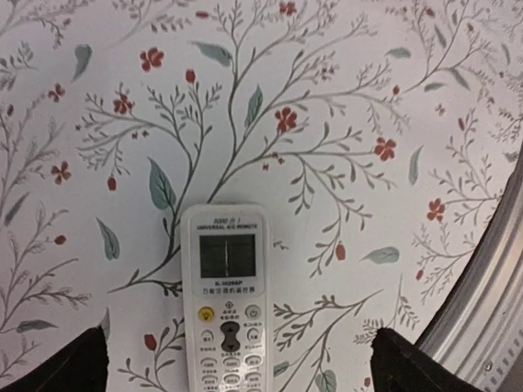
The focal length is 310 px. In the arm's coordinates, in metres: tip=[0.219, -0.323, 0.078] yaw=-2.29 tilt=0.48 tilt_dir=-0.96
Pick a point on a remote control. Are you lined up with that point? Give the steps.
Remote control: pixel (224, 237)
Spot straight below the gripper: (224, 291)
Error right in the picture ≈ 0.000 m
Error up in the picture ≈ 0.029 m
Picture right, in the arm's axes = (cos(yaw), sin(yaw)) = (cos(-2.29), sin(-2.29)) = (-0.659, -0.752)
Picture up, in the arm's axes = (-sin(yaw), cos(yaw)) = (0.752, -0.659)
Move = error right × picture right + error up × picture up = 0.000 × (-0.659, -0.752) + 0.029 × (0.752, -0.659) = (0.022, -0.019) m
New position = tip + move = (0.219, -0.323) + (0.022, -0.019) = (0.241, -0.342) m
Distance to move = √(0.022² + (-0.019)²) = 0.029 m
Lined up (within 0.02 m)? 0.029 ≥ 0.02, so no
